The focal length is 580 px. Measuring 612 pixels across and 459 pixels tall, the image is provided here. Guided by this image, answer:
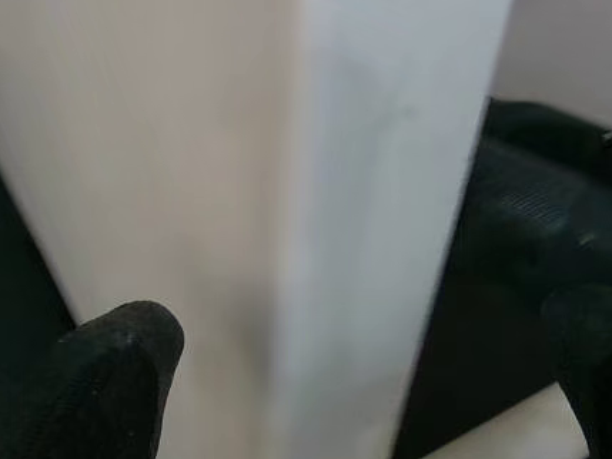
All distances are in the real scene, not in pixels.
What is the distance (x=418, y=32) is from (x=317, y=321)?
0.173 ft

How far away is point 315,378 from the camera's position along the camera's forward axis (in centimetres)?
11.4

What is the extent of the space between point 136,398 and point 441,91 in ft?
0.216

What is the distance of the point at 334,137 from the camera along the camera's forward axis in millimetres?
91

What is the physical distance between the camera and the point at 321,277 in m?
0.104

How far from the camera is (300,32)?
0.083 m

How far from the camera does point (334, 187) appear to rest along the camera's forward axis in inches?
3.77

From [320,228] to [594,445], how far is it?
54 mm

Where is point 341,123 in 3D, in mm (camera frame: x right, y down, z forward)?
(6, -16, 90)

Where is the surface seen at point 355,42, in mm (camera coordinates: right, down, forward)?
(7, -27, 85)

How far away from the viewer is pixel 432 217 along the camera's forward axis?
0.355ft

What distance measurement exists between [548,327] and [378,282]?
0.102ft

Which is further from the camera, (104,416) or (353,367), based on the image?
(353,367)

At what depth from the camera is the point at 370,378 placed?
12.3 cm

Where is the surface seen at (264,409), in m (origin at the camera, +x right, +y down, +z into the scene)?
(-0.008, 0.037, 0.118)

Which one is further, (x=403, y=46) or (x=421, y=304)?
(x=421, y=304)

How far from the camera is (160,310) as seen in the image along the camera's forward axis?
9.8 centimetres

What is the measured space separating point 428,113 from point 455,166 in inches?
0.50

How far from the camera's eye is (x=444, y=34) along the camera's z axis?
0.292ft

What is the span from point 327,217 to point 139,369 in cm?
3.9
